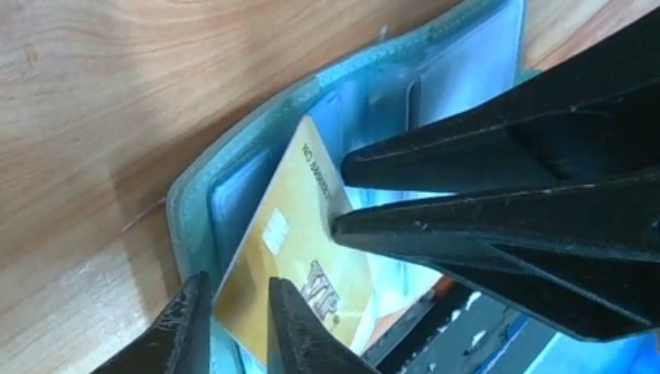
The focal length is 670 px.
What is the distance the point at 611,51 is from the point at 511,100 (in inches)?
0.90

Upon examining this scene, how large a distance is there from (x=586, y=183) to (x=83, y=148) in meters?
0.105

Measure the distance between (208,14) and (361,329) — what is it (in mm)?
114

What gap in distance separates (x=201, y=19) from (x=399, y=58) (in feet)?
0.231

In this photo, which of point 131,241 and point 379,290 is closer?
point 131,241

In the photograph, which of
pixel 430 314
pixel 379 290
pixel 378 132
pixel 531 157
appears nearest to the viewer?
pixel 531 157

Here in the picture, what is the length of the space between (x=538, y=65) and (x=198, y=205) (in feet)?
0.572

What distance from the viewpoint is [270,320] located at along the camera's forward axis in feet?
0.416

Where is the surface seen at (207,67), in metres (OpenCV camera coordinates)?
(-0.027, -0.026, 0.147)

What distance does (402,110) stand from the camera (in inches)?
7.87

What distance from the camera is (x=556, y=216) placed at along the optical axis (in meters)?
0.151

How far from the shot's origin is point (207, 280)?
0.473 ft

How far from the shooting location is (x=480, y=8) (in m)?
0.220

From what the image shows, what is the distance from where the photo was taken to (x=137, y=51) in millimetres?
132

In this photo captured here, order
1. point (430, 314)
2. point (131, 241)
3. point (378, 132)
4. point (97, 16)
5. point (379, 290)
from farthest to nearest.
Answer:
1. point (430, 314)
2. point (379, 290)
3. point (378, 132)
4. point (131, 241)
5. point (97, 16)

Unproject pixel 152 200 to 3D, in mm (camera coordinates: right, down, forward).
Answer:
(-40, 3, 149)

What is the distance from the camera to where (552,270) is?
0.168 meters

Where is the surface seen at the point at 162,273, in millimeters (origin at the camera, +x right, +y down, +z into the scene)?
(-41, 21, 159)

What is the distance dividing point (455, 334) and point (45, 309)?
0.226 m

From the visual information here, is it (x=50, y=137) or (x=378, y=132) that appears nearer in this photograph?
(x=50, y=137)

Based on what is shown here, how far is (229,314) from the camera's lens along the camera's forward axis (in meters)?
0.151

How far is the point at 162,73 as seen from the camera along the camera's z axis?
13.8 centimetres

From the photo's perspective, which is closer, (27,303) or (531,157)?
(27,303)
